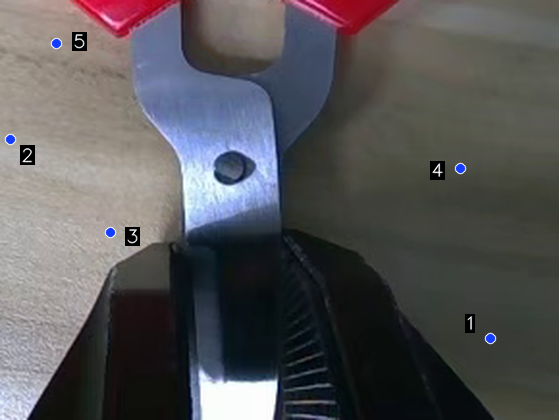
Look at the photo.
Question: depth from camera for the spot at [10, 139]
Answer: 4.0 inches

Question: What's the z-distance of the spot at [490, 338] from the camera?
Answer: 4.4 inches

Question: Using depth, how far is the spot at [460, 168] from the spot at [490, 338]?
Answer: 0.9 inches

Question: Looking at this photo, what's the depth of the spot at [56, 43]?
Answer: 4.0 inches

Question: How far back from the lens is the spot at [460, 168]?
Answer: 4.3 inches

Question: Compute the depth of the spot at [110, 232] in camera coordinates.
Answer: 4.1 inches

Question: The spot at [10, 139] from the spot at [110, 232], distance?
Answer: 0.8 inches

